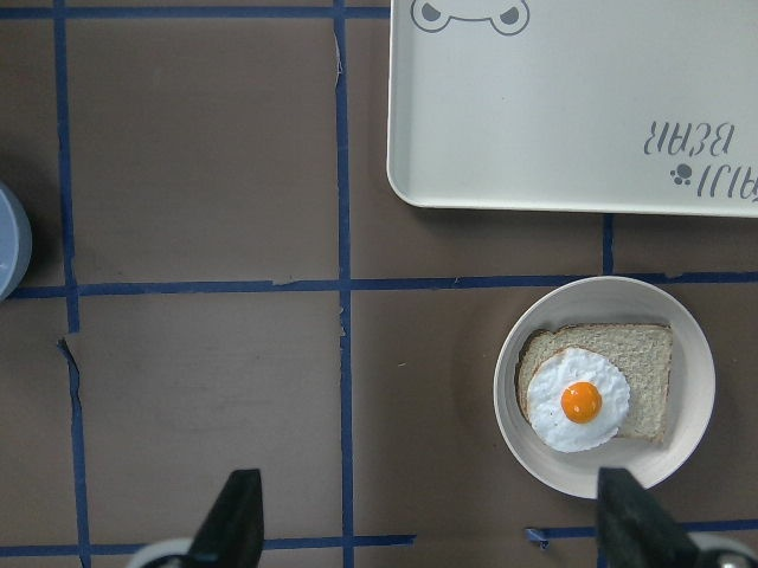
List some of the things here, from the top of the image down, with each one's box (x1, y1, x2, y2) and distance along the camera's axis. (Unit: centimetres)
- white tray: [387, 0, 758, 217]; 49.6 cm
- light blue bowl: [0, 182, 32, 301]; 44.6 cm
- white bowl: [494, 277, 715, 498]; 49.6 cm
- bread slice: [515, 324, 673, 441]; 49.2 cm
- fried egg: [527, 348, 630, 452]; 47.7 cm

